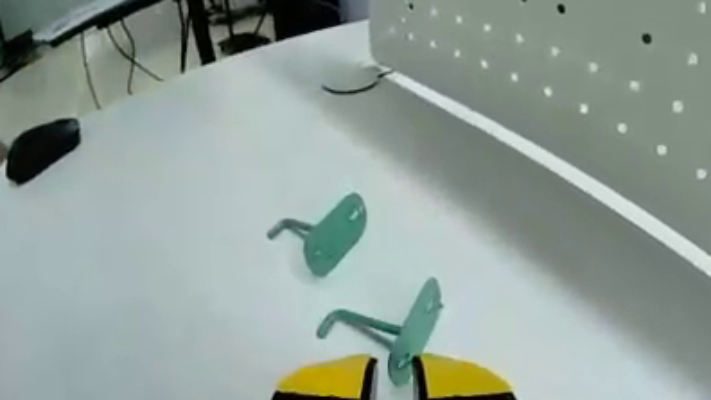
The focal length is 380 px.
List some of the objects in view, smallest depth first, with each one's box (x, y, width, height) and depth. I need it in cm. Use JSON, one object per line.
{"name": "green metal hook", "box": [316, 278, 127, 108], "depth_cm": 13.1}
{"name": "green metal hook", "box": [268, 194, 98, 82], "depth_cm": 16.7}

